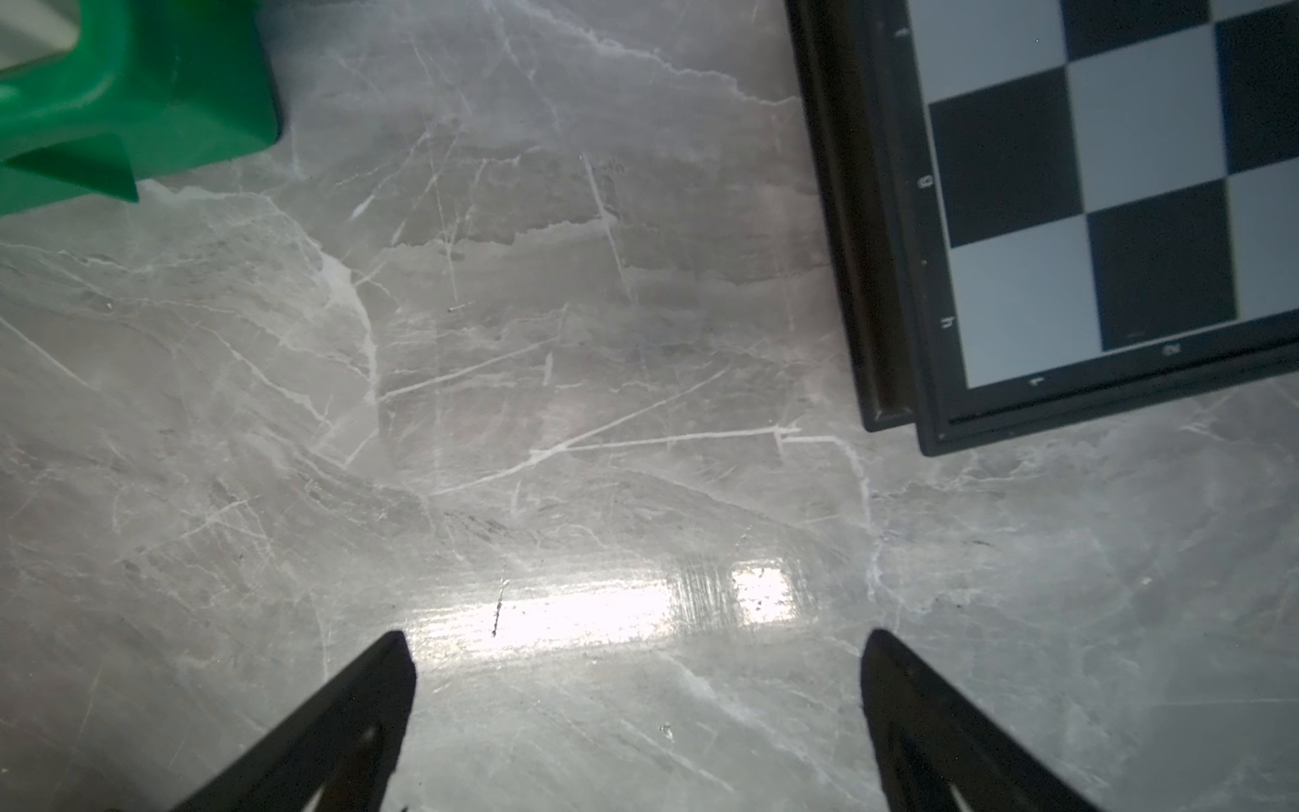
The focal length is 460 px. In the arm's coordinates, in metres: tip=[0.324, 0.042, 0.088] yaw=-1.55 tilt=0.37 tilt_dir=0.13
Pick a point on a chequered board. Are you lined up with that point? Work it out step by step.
Chequered board: at (1116, 116)
Where the gripper would land: (648, 521)
Error right in the picture ≈ 0.121 m
Error up in the picture ≈ 0.115 m
Picture right, in the arm's axes = (cos(yaw), sin(yaw)) = (cos(-1.55), sin(-1.55)) = (0.021, -1.000)
Picture up, in the arm's axes = (-sin(yaw), cos(yaw)) = (1.000, 0.021)
Move = error right * picture right + error up * picture up = 0.121 * (0.021, -1.000) + 0.115 * (1.000, 0.021) = (0.118, -0.119) m
New position = tip + move = (0.324, 0.042) + (0.118, -0.119) = (0.442, -0.077) m
Distance to move = sqrt(0.118^2 + (-0.119)^2) = 0.168 m
Lined up (within 0.02 m)? 0.168 >= 0.02, so no
